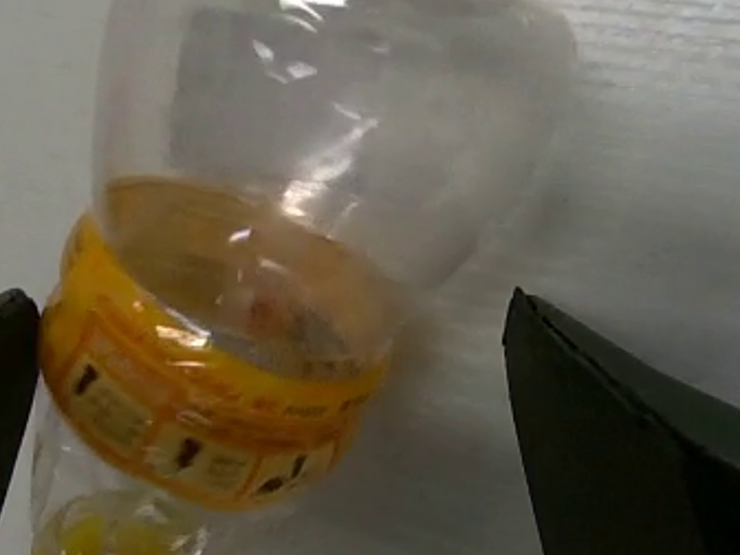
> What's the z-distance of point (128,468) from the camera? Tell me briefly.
4.9in, roughly.
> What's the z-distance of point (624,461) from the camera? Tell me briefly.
3.9in, roughly.
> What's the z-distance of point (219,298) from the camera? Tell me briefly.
4.9in, roughly.
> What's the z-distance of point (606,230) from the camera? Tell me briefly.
6.1in, roughly.
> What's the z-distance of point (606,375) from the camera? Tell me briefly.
4.2in, roughly.
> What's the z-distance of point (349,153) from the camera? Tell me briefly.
6.4in, roughly.
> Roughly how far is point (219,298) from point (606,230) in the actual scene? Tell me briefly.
Looks like 2.8in.
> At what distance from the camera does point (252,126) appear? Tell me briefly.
6.6in or so.
